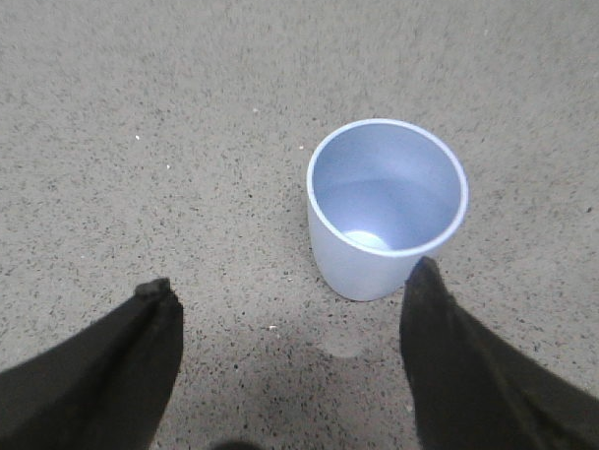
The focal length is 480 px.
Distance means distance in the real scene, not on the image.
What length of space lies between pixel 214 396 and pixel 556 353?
209mm

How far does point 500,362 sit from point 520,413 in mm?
11

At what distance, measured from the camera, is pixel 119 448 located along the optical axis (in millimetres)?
86

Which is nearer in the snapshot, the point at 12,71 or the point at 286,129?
the point at 286,129

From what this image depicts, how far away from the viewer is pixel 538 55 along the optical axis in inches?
16.76

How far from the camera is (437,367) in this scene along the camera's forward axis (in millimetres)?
99

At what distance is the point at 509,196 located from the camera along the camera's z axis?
1.164 ft

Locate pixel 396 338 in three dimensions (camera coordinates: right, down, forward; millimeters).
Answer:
(61, 71, 305)

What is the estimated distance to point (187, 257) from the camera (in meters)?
0.329

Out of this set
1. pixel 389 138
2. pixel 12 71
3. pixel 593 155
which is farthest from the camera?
pixel 12 71

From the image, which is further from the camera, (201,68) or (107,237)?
(201,68)

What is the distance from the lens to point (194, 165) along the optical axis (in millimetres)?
364

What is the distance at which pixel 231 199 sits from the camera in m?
0.351

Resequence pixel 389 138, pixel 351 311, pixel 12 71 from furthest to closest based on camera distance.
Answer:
1. pixel 12 71
2. pixel 351 311
3. pixel 389 138

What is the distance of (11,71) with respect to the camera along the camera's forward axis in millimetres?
407

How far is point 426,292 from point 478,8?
17.22 inches

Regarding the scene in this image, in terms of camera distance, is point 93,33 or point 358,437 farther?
point 93,33

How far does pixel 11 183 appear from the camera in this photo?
0.354m

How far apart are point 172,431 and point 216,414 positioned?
2.6 cm

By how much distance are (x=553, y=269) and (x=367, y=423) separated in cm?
16.3

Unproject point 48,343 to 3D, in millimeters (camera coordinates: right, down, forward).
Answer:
(-153, 72, 301)

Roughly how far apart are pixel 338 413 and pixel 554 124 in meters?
0.282

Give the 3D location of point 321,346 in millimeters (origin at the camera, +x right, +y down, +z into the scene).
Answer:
(13, 75, 302)
